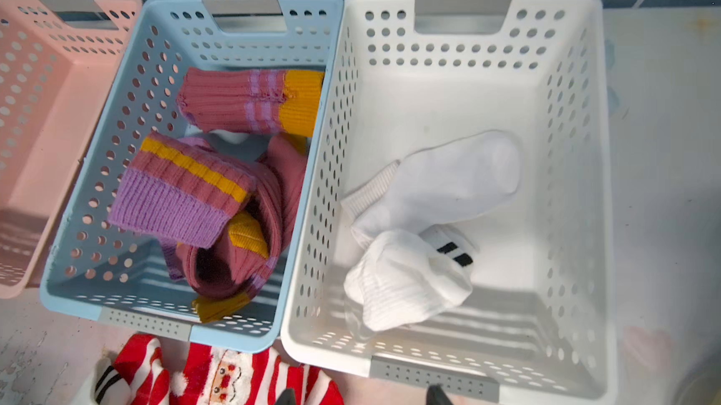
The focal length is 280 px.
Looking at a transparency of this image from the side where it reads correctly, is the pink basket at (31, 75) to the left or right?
left
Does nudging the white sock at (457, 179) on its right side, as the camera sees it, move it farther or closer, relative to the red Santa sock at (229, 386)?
closer
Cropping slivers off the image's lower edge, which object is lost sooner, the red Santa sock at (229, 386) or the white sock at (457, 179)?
the red Santa sock
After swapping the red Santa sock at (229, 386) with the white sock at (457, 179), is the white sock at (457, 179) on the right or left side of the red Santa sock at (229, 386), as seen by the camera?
left
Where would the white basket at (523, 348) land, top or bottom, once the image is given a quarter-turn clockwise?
bottom
